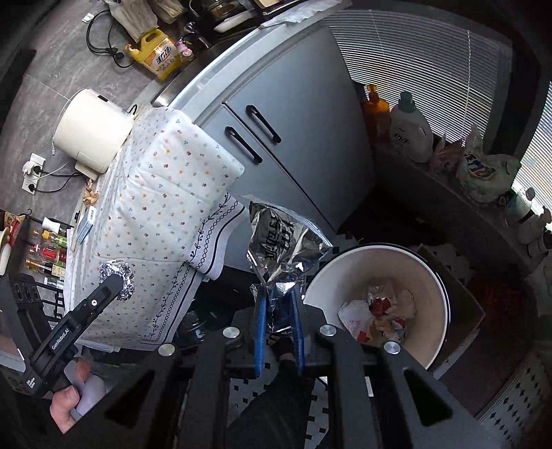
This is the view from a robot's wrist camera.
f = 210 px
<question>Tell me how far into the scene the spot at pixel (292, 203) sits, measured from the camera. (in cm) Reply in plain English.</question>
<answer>The spot at pixel (292, 203) sits 65.1 cm from the camera.</answer>
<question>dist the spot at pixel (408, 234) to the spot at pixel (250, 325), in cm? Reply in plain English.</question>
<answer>Measured point to point, the spot at pixel (408, 234) and the spot at pixel (250, 325) are 100.0 cm apart.</answer>
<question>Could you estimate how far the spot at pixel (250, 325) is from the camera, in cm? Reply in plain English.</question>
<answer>The camera sees the spot at pixel (250, 325) at a depth of 8.7 cm.</answer>
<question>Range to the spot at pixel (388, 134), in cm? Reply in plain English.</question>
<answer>Looking through the camera, the spot at pixel (388, 134) is about 61.6 cm away.</answer>
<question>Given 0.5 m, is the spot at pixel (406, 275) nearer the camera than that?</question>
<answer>Yep</answer>
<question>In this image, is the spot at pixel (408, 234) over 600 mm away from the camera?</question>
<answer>Yep</answer>
